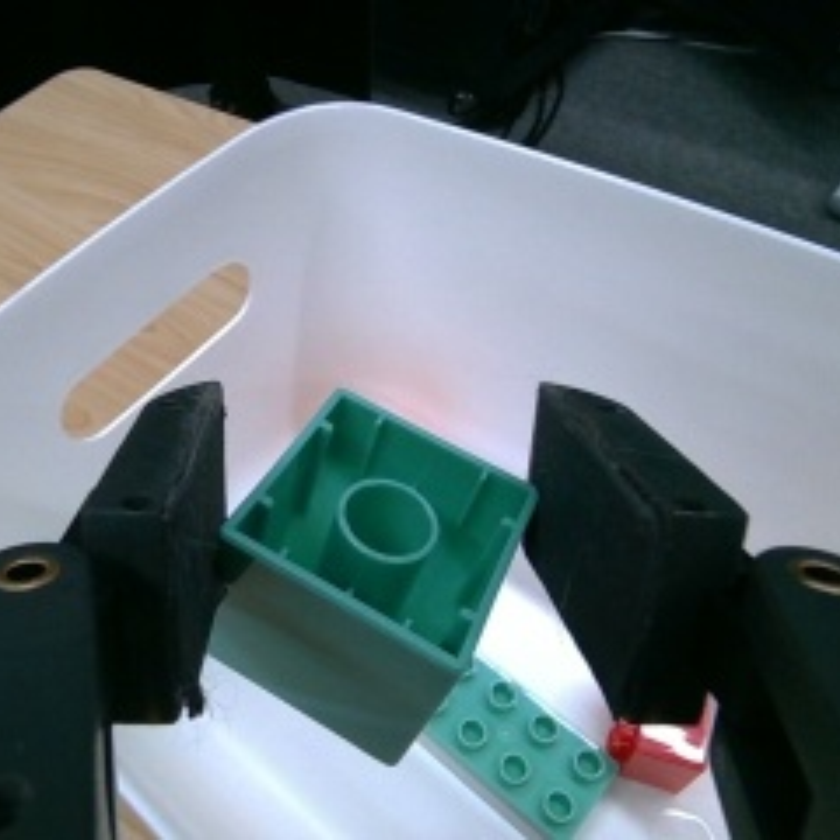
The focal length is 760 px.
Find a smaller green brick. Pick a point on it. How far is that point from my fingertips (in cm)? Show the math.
Where the fingertips would meet: at (376, 478), depth ~ 11.2 cm
Smaller green brick: at (505, 743), depth ~ 24.5 cm
Forward = object depth - fingertip depth = 24.5 - 11.2 = 13.3 cm
Right of the fingertips ~ 5.3 cm
Down from the fingertips ~ 9.6 cm
Distance = sqrt(forward**2 + right**2 + down**2) = sqrt(13.3**2 + 5.3**2 + 9.6**2) = 17.2 cm
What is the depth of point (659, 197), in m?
0.19
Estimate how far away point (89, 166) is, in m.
0.51
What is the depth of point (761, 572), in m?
0.07
